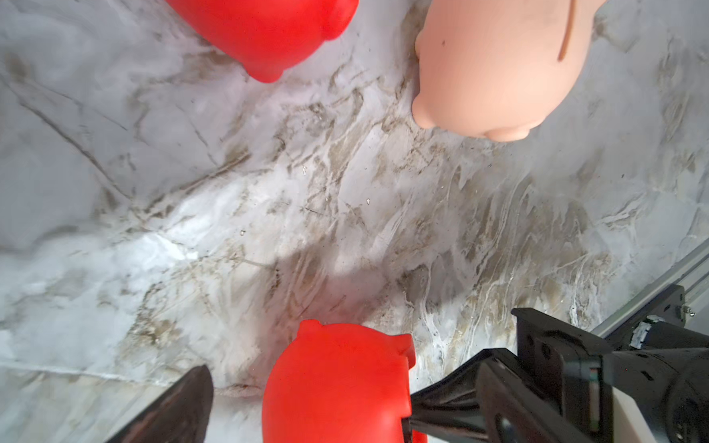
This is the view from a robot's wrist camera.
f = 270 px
Can you see whether the spot at pixel 551,150 or the spot at pixel 521,325 is farther from the camera?
(A) the spot at pixel 521,325
(B) the spot at pixel 551,150
(B)
Compute the depth of the spot at pixel 382,427 in camera coordinates.
(A) 5.3 in
(B) 9.5 in
(A)
How far would I have to move to get from the spot at pixel 202,228 to the spot at pixel 496,101 in a straight line?
(A) 12.6 in
(B) 8.3 in
(B)
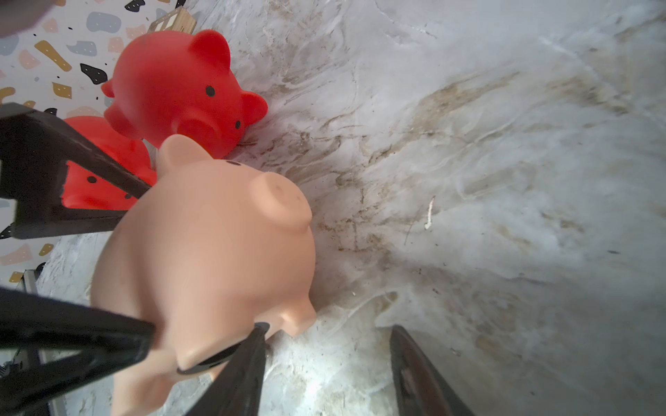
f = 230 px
Can you see whether the spot at pixel 229,211 or the spot at pixel 64,30 is farther from the camera?
(A) the spot at pixel 64,30
(B) the spot at pixel 229,211
(A)
Compute the depth of the spot at pixel 495,392 in camera coordinates.
(A) 4.1 in
(B) 2.4 in
(C) 1.4 in
(D) 6.8 in
(A)
How far would I have to move to get from the spot at pixel 229,211 to the spot at pixel 64,30 in a straight line?
(A) 42.4 in
(B) 68.2 in
(C) 26.4 in
(C)
